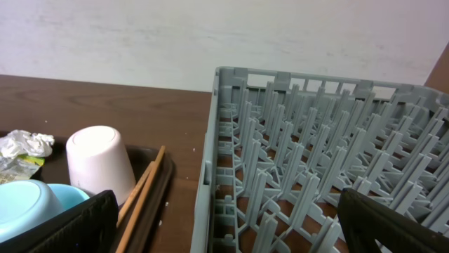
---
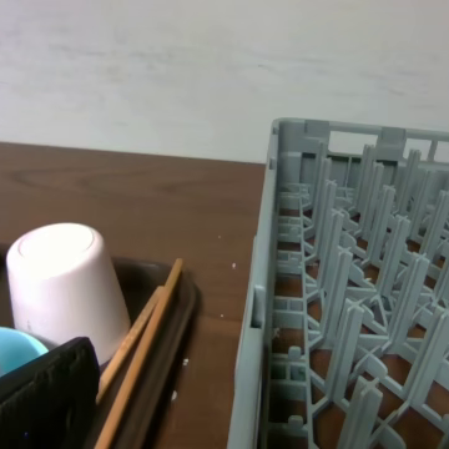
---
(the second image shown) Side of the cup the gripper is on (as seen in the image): right
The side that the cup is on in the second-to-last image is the left.
